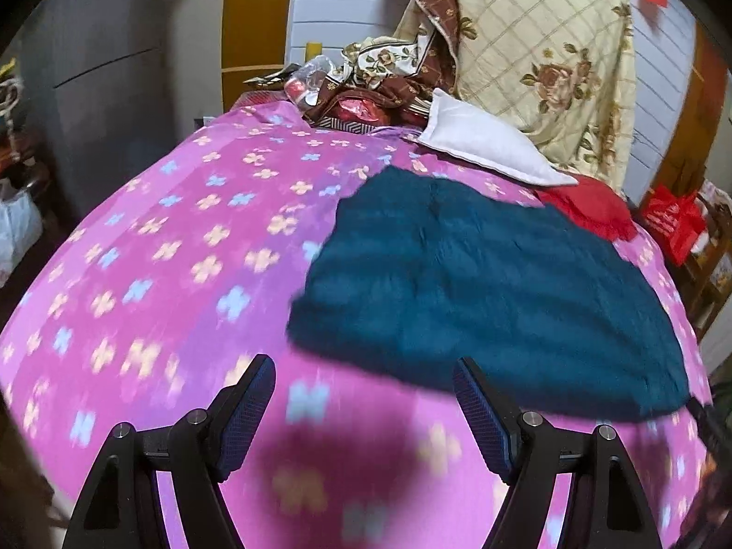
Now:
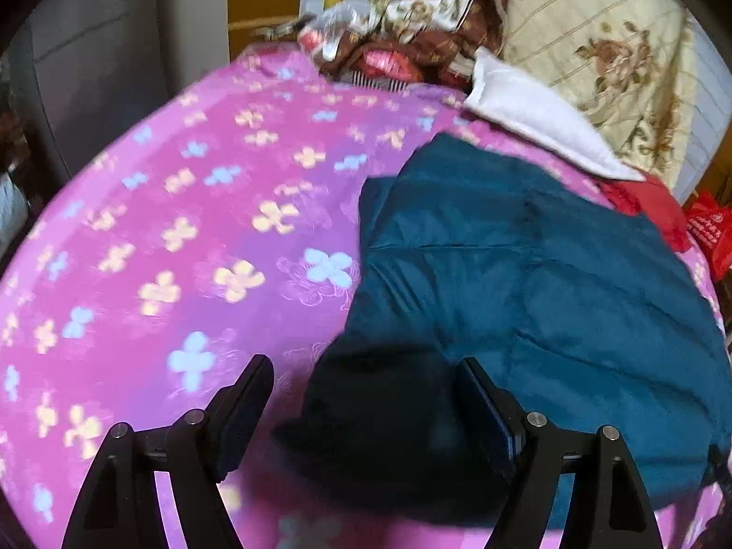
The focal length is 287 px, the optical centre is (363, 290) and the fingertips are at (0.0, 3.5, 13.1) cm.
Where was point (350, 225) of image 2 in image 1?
[330, 228]
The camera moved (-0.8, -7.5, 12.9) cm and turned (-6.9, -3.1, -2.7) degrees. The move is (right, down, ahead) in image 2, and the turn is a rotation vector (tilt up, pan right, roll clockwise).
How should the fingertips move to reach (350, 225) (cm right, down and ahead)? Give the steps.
Same point in image 1: (330, 228)
Lens distortion: small
Corrected for the turn = (330, 228) rotated by (6.9, 3.1, 2.7) degrees = (349, 190)
Parallax in y = 190 − 225 = -35 px
Pixels from centre = 190 − 290 = -100 px
Depth = (focal length × move down − pixels from centre × move ahead) / parallax = (287 × (-7.5) − (-100) × 12.9) / (-35) = (-2152.5 − (-1290)) / (-35) = -862.5 / (-35) = 24.6 cm
Right of the camera = (x − centre x) × depth / focal length = (350 − 363) × 24.6 / 287 = -1.1 cm
Down from the camera = (y − centre y) × depth / focal length = (225 − 290) × 24.6 / 287 = -5.6 cm
Offset = (right, down, depth) − fingertips = (-1.1, -5.6, 24.6) − (0.0, 3.5, 13.1) = (-1.1, -9.1, 11.5) cm
Between the fingers? no
